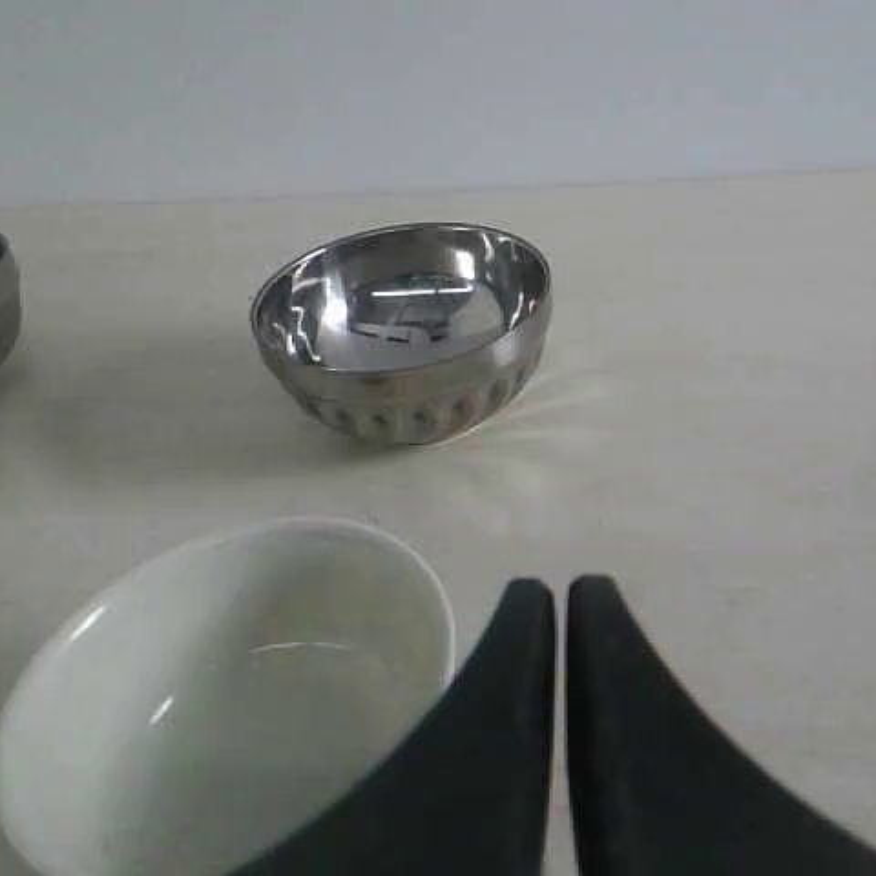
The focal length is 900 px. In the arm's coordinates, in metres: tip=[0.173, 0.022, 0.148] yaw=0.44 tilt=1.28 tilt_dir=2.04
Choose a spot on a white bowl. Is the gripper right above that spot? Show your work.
White bowl: at (238, 679)
Going straight down, the gripper lands: below the picture
Offset right in the picture ~ -0.124 m
Offset up in the picture ~ 0.116 m
Picture right, in the arm's axes = (cos(yaw), sin(yaw)) = (cos(0.44), sin(0.44)) = (0.905, 0.426)
Picture up, in the arm's axes = (-sin(yaw), cos(yaw)) = (-0.426, 0.905)
Move = offset right * picture right + offset up * picture up = -0.124 * (0.905, 0.426) + 0.116 * (-0.426, 0.905) = (-0.162, 0.052) m
Target = tip + move = (0.173, 0.022) + (-0.162, 0.052) = (0.011, 0.074) m
Distance to move = sqrt((-0.162)**2 + 0.052**2) = 0.170 m
Lined up (within 0.02 m)? 0.170 >= 0.02, so no
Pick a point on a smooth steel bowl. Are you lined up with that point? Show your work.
Smooth steel bowl: at (400, 333)
Going straight down, the gripper lands: below the picture
Offset right in the picture ~ -0.090 m
Offset up in the picture ~ 0.295 m
Picture right, in the arm's axes = (cos(yaw), sin(yaw)) = (cos(0.44), sin(0.44)) = (0.905, 0.426)
Picture up, in the arm's axes = (-sin(yaw), cos(yaw)) = (-0.426, 0.905)
Move = offset right * picture right + offset up * picture up = -0.090 * (0.905, 0.426) + 0.295 * (-0.426, 0.905) = (-0.207, 0.229) m
Target = tip + move = (0.173, 0.022) + (-0.207, 0.229) = (-0.034, 0.251) m
Distance to move = sqrt((-0.207)**2 + 0.229**2) = 0.309 m
Lined up (within 0.02 m)? 0.309 >= 0.02, so no
